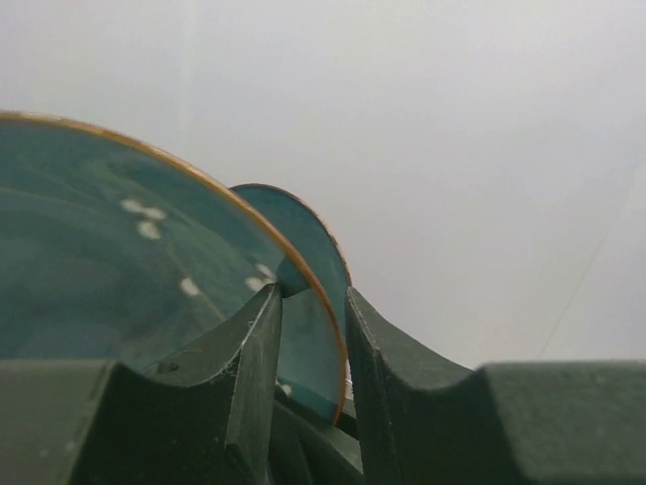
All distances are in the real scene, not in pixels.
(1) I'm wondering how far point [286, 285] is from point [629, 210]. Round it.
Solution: 88 centimeters
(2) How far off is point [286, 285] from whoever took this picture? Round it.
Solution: 15 centimeters
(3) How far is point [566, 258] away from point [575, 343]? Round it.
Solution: 20 centimeters
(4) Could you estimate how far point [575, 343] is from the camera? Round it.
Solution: 84 centimeters
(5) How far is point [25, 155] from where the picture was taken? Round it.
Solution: 12 centimeters
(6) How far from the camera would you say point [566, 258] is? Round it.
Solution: 79 centimeters
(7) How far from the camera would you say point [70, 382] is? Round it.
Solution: 3 centimeters
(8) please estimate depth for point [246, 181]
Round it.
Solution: 52 centimeters
